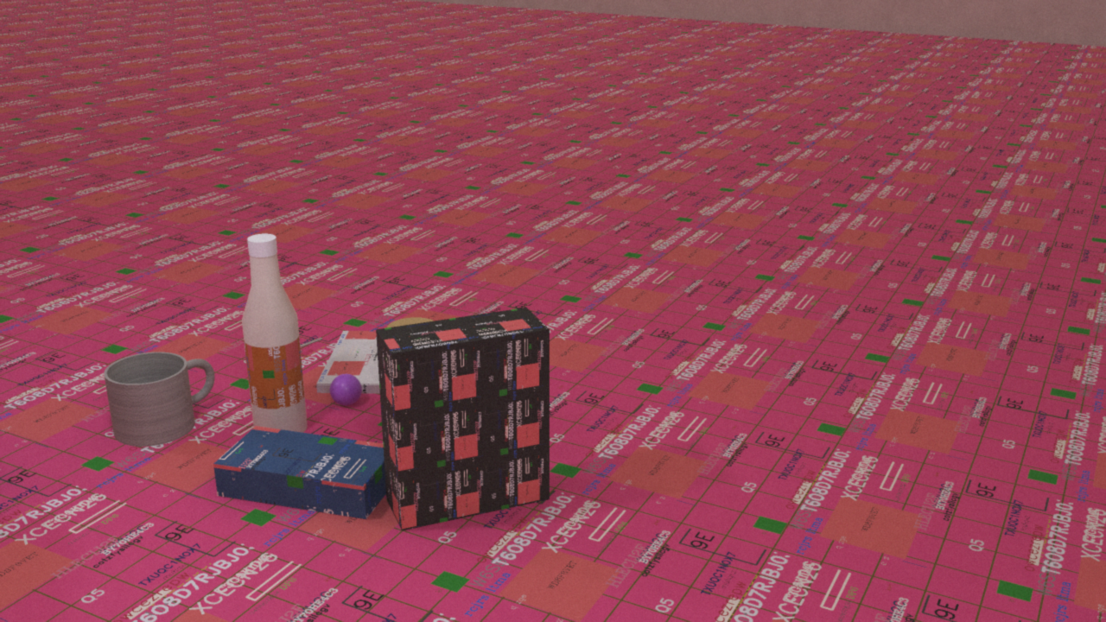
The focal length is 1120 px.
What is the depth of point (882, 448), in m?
1.25
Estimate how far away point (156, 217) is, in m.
2.06
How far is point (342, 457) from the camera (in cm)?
114.8
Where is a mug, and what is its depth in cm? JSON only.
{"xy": [155, 401], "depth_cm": 123.5}
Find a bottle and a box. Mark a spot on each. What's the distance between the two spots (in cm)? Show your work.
Bottle: at (272, 344), depth: about 122.0 cm
Box: at (465, 415), depth: about 107.3 cm
Difference in the image plane: about 23.1 cm
Depth difference = 122.0 - 107.3 = 14.7 cm
Straight-line distance = sqrt(difference in the image plane^2 + depth difference^2) = sqrt(23.1^2 + 14.7^2) = 27.4 cm
